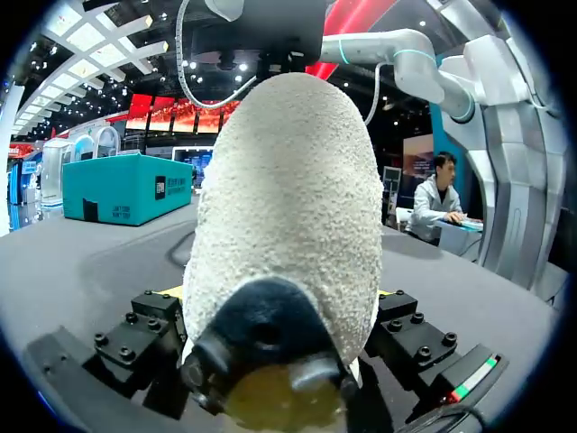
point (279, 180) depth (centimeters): 5.6
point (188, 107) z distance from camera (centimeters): 429.9
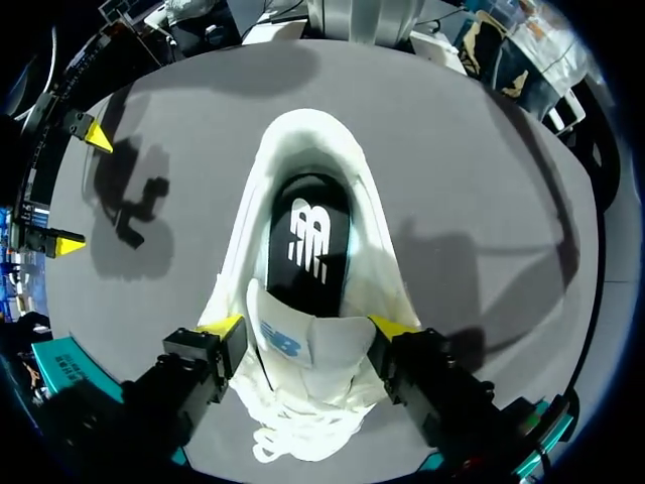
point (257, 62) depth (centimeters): 21.9
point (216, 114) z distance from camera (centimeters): 21.3
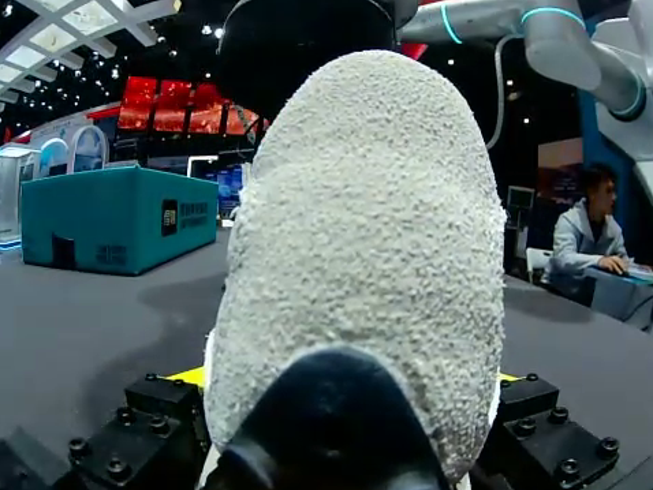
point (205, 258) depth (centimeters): 47.1
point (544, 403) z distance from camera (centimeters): 5.2
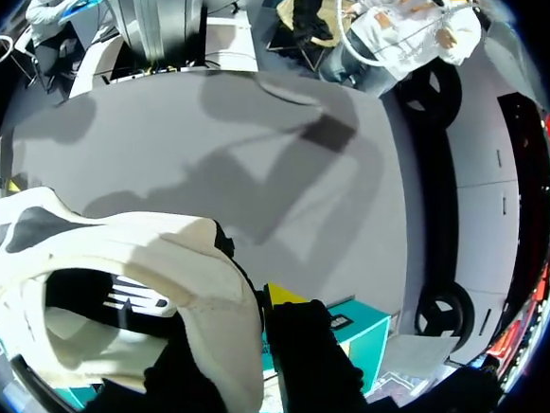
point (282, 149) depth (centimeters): 44.1
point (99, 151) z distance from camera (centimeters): 29.8
